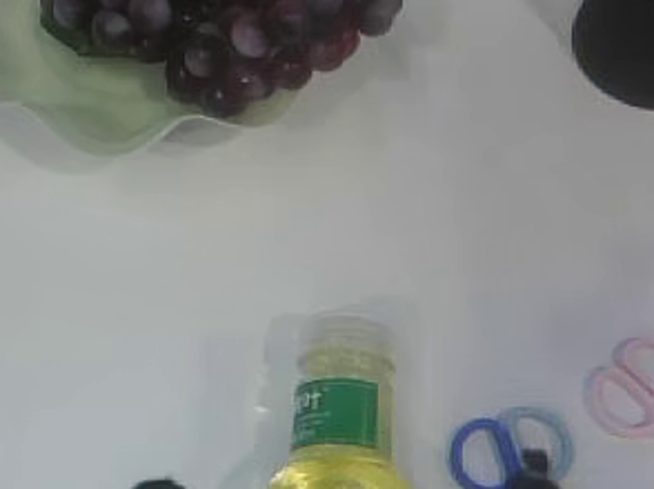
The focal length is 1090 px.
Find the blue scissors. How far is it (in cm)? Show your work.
Location: (506, 430)
Edges: (451, 473), (565, 429)
Apparent span = √((565 − 451)² + (473 − 429)²) = 122 px
Real span ≈ 5.6 cm
Distance from the camera = focal length × real span / apparent span = 1090 × 5.6 / 122 = 50.0 cm
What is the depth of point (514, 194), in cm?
53.5
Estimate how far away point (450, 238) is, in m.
0.52
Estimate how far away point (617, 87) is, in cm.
56.1
